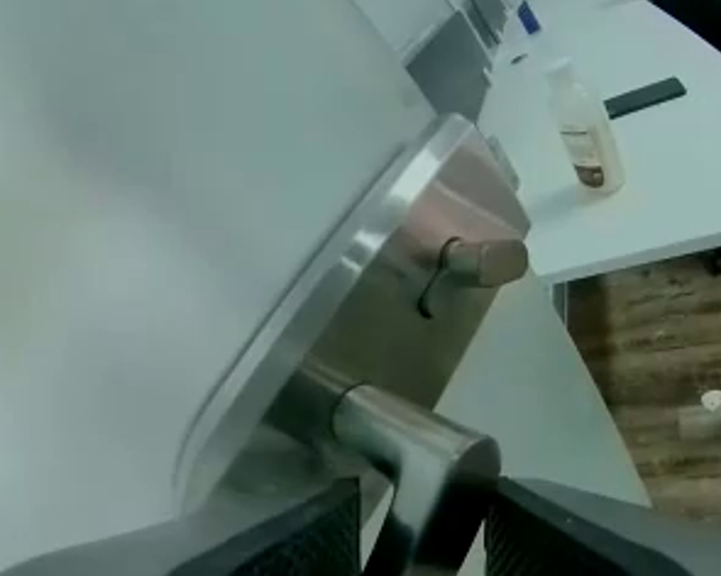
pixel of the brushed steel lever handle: (399, 442)
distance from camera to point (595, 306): 111.1 centimeters
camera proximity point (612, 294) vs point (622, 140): point (622, 140)
